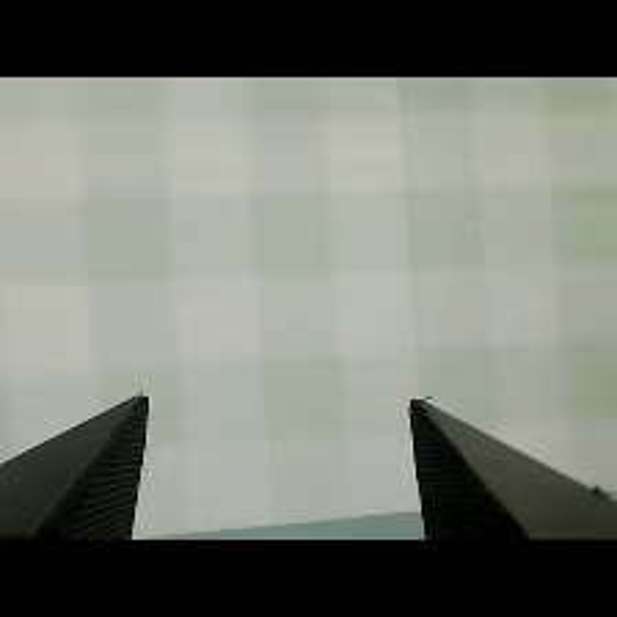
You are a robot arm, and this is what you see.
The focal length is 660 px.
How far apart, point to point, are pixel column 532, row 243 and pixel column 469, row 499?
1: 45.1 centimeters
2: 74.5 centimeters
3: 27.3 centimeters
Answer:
3
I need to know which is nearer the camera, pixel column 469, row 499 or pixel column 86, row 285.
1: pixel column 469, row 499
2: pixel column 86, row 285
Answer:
1
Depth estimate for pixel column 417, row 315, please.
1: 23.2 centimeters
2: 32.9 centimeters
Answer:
2
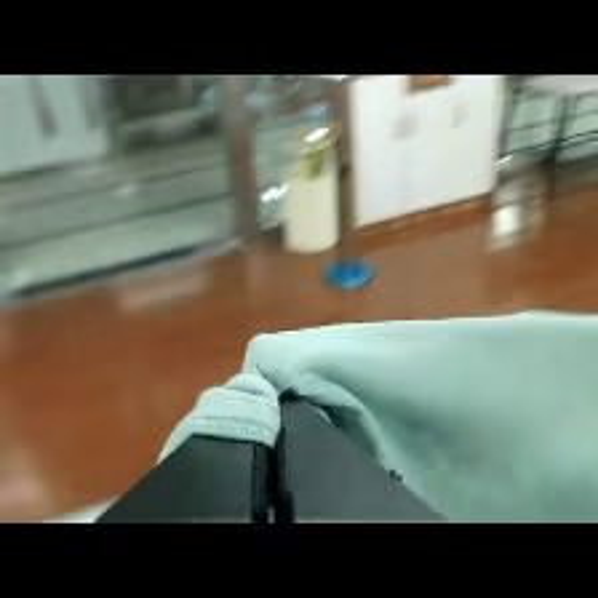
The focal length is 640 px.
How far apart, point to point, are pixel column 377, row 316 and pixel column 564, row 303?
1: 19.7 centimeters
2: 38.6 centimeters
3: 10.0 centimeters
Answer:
2
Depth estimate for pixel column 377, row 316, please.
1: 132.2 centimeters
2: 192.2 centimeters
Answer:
1
